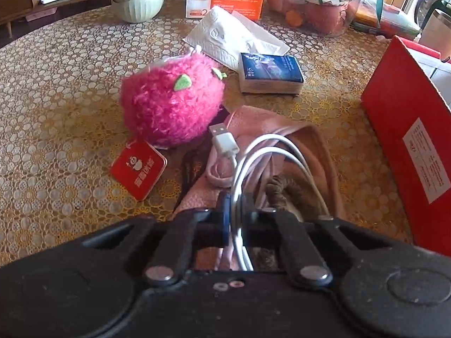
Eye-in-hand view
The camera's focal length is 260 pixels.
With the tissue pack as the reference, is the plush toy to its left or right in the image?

Left

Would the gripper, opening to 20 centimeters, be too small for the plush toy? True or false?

False

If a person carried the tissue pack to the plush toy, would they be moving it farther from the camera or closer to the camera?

Closer

